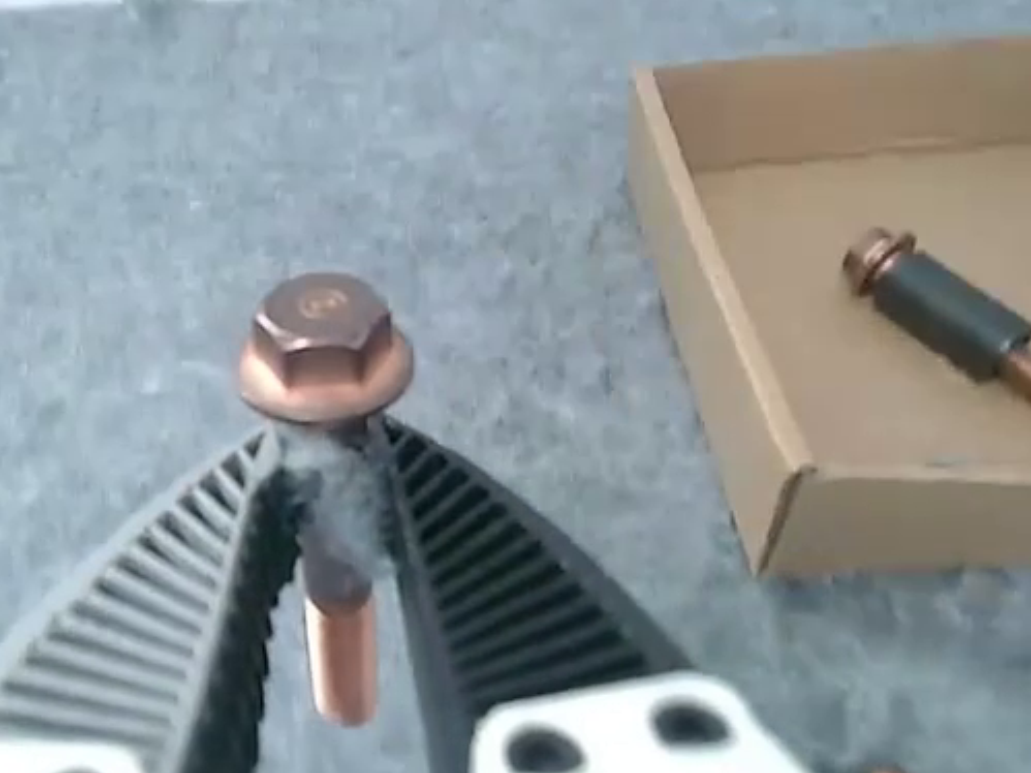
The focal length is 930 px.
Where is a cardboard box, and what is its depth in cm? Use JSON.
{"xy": [798, 379], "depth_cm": 24.3}
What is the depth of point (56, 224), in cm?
29.6
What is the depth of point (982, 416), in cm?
23.1
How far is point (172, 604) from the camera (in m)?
0.091
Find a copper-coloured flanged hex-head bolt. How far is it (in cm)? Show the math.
Position in the image: (957, 321)
Opposite edges: (943, 356), (988, 294)
Size in the image = √((988 - 943)² + (356 - 294)²) = 77 px
Actual size ≈ 1.9 cm
Depth = focal length · actual size / size in the image = 930 · 1.9 / 77 = 22.9 cm
